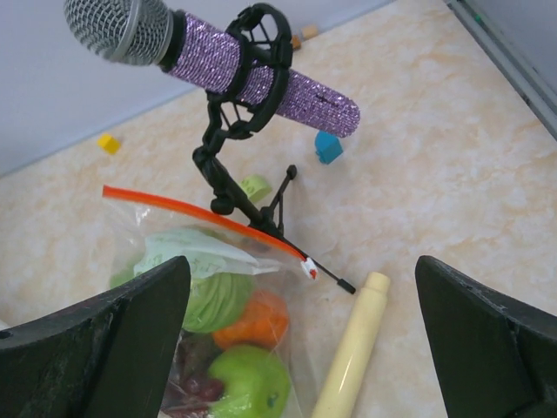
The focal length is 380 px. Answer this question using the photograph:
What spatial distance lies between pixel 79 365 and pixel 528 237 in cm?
42.5

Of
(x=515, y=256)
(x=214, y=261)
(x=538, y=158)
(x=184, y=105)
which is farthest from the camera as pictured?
(x=184, y=105)

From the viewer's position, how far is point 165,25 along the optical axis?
0.741ft

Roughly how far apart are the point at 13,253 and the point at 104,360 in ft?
2.333

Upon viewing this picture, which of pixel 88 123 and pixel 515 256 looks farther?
pixel 88 123

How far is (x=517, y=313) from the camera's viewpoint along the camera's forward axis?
8.5 centimetres

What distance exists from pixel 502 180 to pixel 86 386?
45.3 centimetres

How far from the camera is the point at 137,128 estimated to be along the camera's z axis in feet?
2.350

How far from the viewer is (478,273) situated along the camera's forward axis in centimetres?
37.8

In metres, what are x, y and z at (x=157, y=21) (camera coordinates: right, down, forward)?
(-0.068, -0.107, 0.221)

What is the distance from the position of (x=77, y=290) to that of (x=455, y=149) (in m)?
0.567

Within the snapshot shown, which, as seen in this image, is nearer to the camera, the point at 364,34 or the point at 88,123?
the point at 364,34

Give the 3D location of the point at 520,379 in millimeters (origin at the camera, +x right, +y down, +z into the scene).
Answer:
(50, 35, 72)

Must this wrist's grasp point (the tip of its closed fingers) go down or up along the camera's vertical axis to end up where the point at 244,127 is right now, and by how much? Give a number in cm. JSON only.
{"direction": "up", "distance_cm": 8.2}

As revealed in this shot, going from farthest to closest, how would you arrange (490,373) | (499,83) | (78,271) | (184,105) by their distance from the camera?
(184,105)
(78,271)
(499,83)
(490,373)

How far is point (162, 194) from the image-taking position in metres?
0.608

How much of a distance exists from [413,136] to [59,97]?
0.619 m

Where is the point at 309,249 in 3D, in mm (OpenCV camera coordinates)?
(39, 50, 467)

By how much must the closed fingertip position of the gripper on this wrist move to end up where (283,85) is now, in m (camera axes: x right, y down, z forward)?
(-0.006, -0.107, 0.113)

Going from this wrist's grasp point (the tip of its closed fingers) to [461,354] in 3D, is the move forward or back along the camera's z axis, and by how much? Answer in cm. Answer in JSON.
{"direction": "back", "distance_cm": 4.8}

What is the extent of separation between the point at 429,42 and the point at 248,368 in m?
0.521

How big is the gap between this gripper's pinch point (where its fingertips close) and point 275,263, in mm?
211

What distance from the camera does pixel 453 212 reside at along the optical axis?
41.9 centimetres

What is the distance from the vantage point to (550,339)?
0.220 feet

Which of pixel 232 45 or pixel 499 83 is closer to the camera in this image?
pixel 232 45

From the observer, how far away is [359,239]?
448 millimetres

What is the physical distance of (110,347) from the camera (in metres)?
0.092
